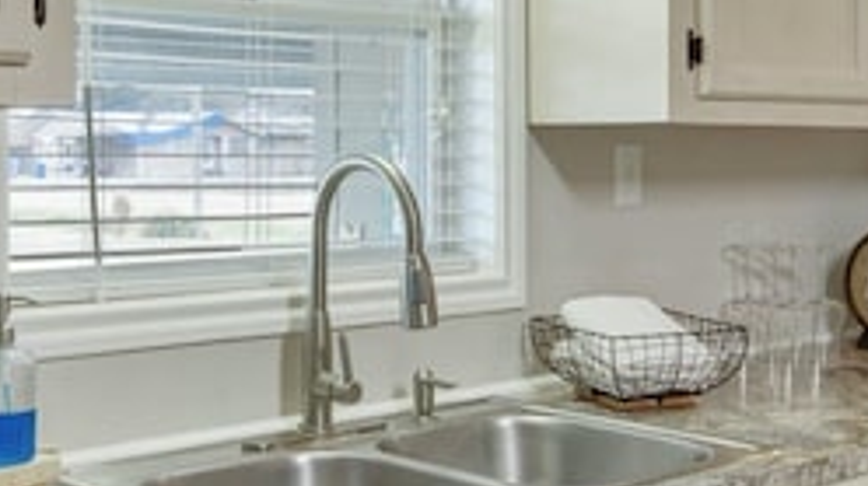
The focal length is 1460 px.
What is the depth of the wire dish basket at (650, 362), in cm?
221.7
